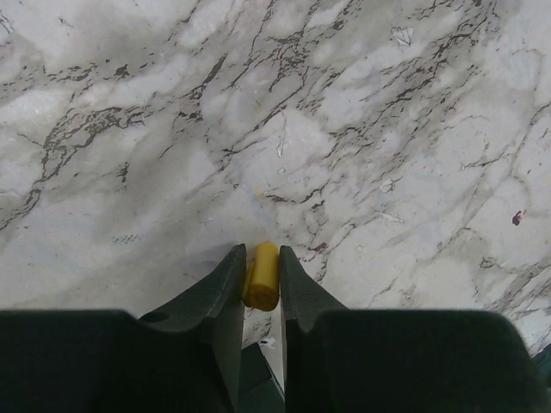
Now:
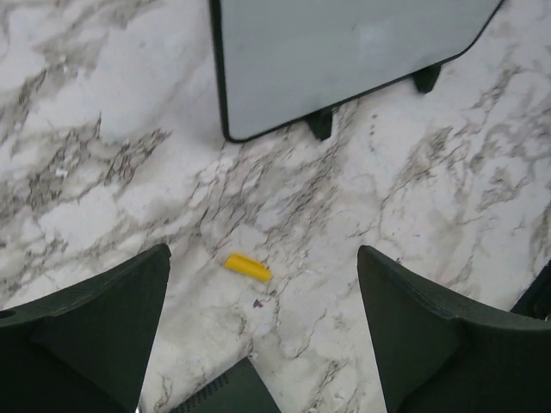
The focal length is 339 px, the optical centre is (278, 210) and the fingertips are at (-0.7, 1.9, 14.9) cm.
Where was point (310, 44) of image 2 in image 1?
out of view
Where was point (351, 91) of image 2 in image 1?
out of view
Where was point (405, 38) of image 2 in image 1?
out of view
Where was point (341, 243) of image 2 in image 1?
[451, 175]
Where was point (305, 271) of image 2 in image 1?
[381, 216]
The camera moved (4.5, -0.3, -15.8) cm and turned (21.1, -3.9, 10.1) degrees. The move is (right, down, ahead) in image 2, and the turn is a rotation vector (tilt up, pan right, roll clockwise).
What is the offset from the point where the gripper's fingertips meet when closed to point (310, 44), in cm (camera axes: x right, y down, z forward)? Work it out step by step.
Same point in image 1: out of view, so can't triangulate
Depth by eye ~ 23.5 cm
Right of the camera ~ 2.2 cm
Down from the camera ~ -11.7 cm
From the fingertips = (right, down, depth) - fingertips = (2.2, -11.7, 23.5) - (-0.7, 1.9, 14.9) = (2.9, -13.6, 8.6) cm
Would closing now pinch that exact spot? no
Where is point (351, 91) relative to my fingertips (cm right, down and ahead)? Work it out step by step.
Same point in image 1: out of view, so can't triangulate
Depth by eye ~ 31.6 cm
Right of the camera = (x - centre x) * depth / focal length = (351 - 278) * 31.6 / 339 = 6.8 cm
Down from the camera = (y - centre y) * depth / focal length = (91 - 210) * 31.6 / 339 = -11.1 cm
From the fingertips = (right, down, depth) - fingertips = (6.8, -11.1, 31.6) - (-0.7, 1.9, 14.9) = (7.5, -13.0, 16.7) cm
Would closing now pinch that exact spot? no
